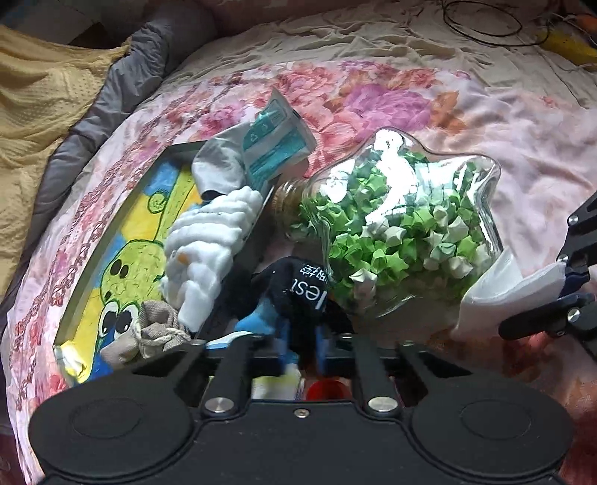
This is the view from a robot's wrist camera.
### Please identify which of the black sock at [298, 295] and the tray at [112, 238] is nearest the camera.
The black sock.

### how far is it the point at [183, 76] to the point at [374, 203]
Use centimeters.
90.1 centimeters.

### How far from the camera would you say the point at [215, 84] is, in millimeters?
530 millimeters.

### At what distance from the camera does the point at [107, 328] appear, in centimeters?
28.1 centimeters.

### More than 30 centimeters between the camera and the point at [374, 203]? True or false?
False.

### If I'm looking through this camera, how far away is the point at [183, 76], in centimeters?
71.8 centimeters.

